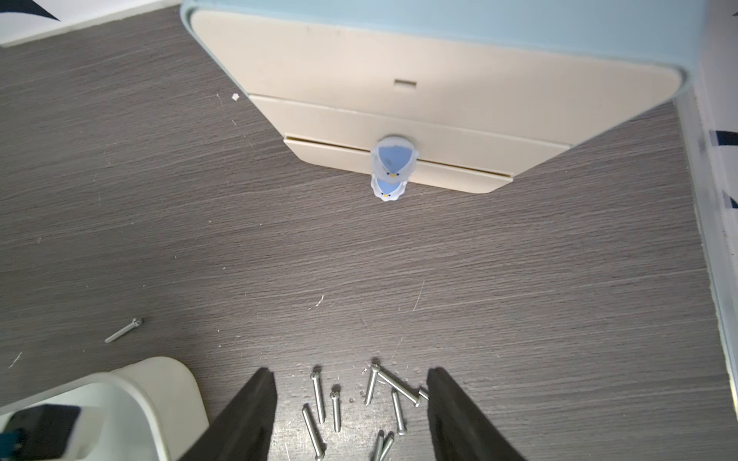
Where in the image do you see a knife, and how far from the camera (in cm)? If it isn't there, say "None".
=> None
Is the surface at 587,288 less than 17 cm away from where the picture was taken? (yes/no)
=> No
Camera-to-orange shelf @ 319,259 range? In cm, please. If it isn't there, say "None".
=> None
Point to a cream cabinet. If it isn't there, say "None".
=> 398,60
